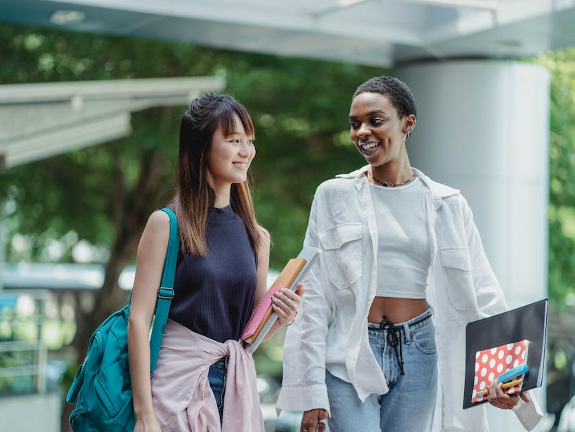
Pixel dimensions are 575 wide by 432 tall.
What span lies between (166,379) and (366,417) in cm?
88

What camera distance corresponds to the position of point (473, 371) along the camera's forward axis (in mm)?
3429

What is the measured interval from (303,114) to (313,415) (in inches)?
316

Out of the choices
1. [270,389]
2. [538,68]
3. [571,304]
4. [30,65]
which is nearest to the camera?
[538,68]

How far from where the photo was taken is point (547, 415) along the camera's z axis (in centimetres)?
1113

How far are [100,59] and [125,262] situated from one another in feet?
11.9

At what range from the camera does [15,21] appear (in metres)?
7.00

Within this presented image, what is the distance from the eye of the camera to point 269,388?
62.2ft

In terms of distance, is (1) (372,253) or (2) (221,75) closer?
(1) (372,253)

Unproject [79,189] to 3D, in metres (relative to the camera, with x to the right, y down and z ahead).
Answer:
(-3.22, -0.42, 13.69)

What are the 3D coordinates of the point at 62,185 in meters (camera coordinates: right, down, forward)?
(-3.40, -0.46, 13.35)

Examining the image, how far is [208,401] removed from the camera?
309 cm

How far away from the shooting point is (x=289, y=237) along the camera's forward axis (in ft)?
46.1

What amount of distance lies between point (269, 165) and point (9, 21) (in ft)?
19.2

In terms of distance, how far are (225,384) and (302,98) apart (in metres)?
8.22

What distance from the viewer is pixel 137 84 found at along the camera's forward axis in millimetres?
8525

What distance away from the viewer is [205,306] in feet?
10.2

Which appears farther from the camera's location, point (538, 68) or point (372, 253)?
point (538, 68)

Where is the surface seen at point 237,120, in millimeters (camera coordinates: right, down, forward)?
(-180, -345, 3200)

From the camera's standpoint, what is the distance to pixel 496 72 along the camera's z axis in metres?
7.93

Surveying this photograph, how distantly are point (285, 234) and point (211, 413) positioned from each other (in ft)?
35.6

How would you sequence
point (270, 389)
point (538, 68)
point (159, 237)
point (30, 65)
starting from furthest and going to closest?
point (270, 389) → point (30, 65) → point (538, 68) → point (159, 237)
